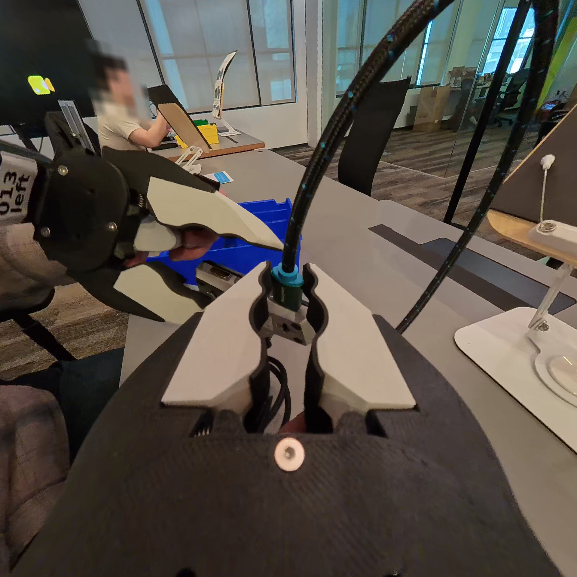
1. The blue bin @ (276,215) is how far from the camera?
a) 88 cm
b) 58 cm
b) 58 cm
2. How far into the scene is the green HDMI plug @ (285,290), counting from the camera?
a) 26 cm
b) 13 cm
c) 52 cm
b) 13 cm
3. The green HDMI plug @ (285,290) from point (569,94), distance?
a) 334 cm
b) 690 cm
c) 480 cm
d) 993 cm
b) 690 cm
